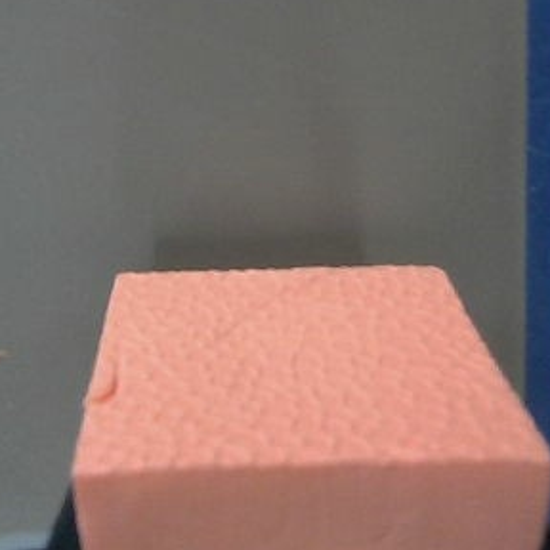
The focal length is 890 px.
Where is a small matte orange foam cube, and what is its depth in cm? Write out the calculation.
Pixel: (310, 442)
Opposite edges: (79, 441), (541, 441)
Size in pixels = 541 - 79 = 462 px
Real size ≈ 5.5 cm
Distance from the camera = focal length · real size / size in pixels = 890 · 5.5 / 462 = 10.6 cm
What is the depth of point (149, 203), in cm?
17.4
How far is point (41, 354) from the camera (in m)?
0.179
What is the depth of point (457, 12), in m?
0.166
